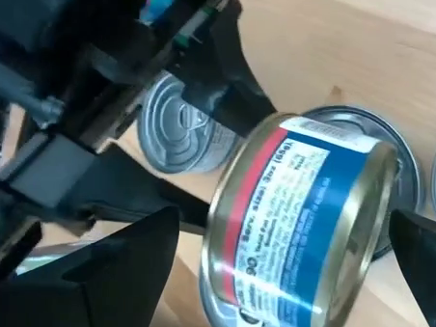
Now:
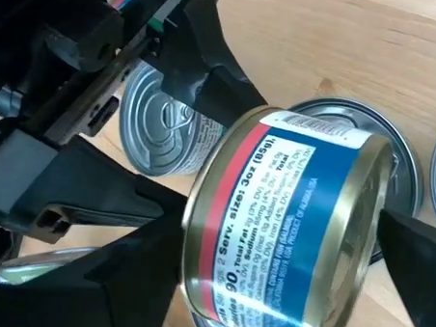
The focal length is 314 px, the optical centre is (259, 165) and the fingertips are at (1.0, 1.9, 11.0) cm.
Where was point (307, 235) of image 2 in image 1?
[320, 227]
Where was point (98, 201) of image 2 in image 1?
[128, 201]
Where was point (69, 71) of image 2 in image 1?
[105, 83]
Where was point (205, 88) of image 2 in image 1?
[224, 99]
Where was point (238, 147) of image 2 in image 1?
[260, 148]
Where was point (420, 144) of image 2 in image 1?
[422, 150]
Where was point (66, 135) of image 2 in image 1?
[97, 139]
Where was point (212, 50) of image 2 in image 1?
[232, 66]
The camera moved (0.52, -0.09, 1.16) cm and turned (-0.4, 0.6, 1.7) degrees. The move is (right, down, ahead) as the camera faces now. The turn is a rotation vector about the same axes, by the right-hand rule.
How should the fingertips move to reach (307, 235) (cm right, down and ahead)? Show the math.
Match in image 1: (320, 227)
Lens distortion: small
Corrected for the turn = (320, 227) rotated by (0.4, -0.6, -1.7) degrees = (318, 223)
Shift in y = 223 − 235 = -12 px
Pixels from centre = 223 − 165 = 58 px
Depth = (focal length × move down − pixels from centre × move ahead) / shift = (314 × (-0.09) − 58 × 1.16) / (-12) = (-28.26 − 67.28) / (-12) = -95.54 / (-12) = 8.0 cm
Right of the camera = (x − centre x) × depth / focal length = (307 − 259) × 8.0 / 314 = 1.2 cm
Down from the camera = (y − centre y) × depth / focal length = (235 − 165) × 8.0 / 314 = 1.8 cm
Offset = (right, down, depth) − fingertips = (1.2, 1.8, 8.0) − (1.0, 1.9, 11.0) = (0.2, -0.1, -3.0) cm
Would the fingertips close on that exact spot? maybe
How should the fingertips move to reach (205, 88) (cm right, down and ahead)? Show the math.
Match in image 1: (224, 99)
Lens distortion: small
Corrected for the turn = (224, 99) rotated by (0.4, -0.6, -1.7) degrees = (219, 98)
Shift in x = 219 − 205 = 14 px
Pixels from centre = 219 − 259 = -40 px
Depth = (focal length × move right − pixels from centre × move ahead) / shift = (314 × 0.52 − (-40) × 1.16) / 14 = (163.28 − (-46.4)) / 14 = 209.68 / 14 = 15.0 cm
Right of the camera = (x − centre x) × depth / focal length = (205 − 259) × 15.0 / 314 = -2.6 cm
Down from the camera = (y − centre y) × depth / focal length = (88 − 165) × 15.0 / 314 = -3.7 cm
Offset = (right, down, depth) − fingertips = (-2.6, -3.7, 15.0) − (1.0, 1.9, 11.0) = (-3.6, -5.6, 4.0) cm
Would the fingertips close on that exact spot? no
